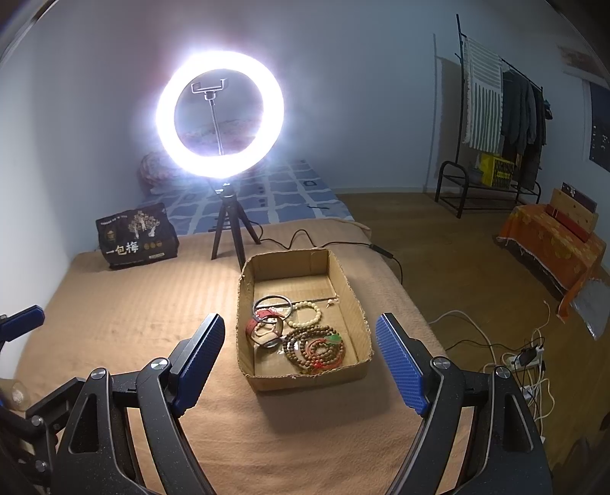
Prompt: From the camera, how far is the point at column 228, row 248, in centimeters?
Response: The camera is 60.2 centimeters from the point at column 228, row 248.

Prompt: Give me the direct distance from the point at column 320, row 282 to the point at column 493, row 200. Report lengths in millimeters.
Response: Somewhere around 2490 millimeters.

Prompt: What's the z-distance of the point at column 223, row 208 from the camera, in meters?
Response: I'd estimate 0.497 meters.

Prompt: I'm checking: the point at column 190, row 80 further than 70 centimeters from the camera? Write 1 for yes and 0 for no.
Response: 0

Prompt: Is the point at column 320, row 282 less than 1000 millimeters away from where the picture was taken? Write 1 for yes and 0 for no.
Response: 1

